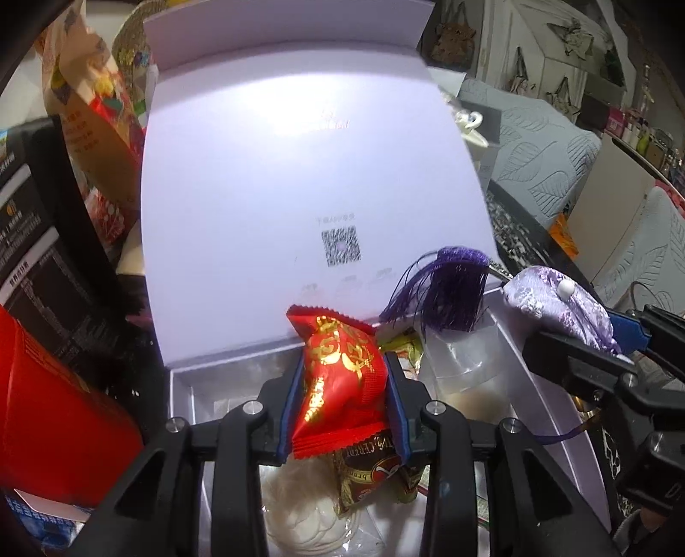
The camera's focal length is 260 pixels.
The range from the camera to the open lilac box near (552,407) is 4.8in.
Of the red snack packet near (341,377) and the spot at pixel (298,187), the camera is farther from the spot at pixel (298,187).
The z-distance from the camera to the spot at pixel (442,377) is 5.8in.
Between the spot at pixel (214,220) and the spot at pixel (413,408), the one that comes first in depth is the spot at pixel (413,408).
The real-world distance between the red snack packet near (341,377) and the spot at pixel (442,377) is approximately 3.3in.
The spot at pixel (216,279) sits 4.9in from the camera.
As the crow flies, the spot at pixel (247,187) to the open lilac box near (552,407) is 9.3in.
